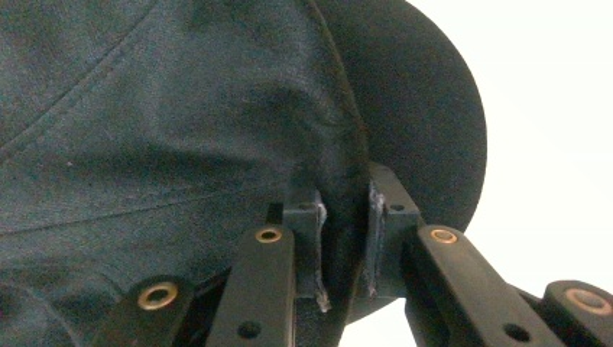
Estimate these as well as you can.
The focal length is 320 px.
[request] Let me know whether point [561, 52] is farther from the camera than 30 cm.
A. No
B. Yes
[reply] A
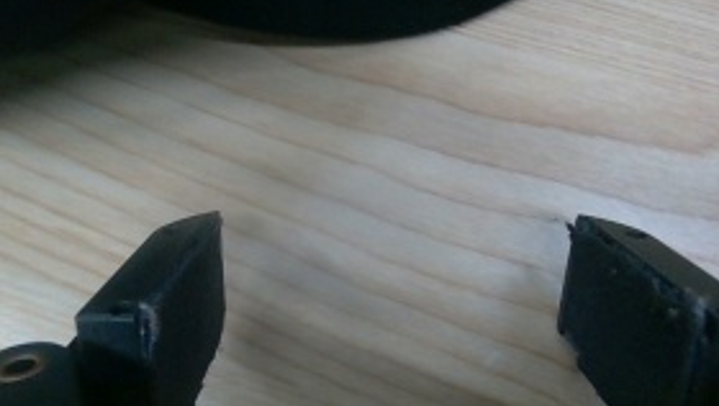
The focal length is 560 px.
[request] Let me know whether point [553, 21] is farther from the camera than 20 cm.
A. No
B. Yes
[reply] A
